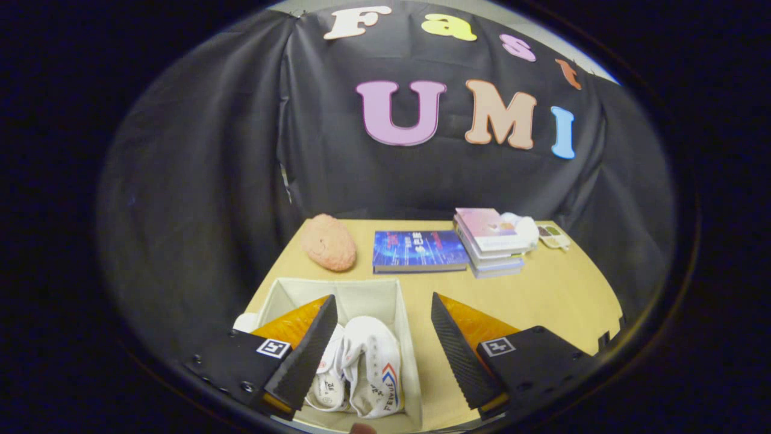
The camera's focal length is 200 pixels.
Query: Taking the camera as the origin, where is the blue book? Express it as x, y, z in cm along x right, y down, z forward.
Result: (11.0, 8.2, 52.2)
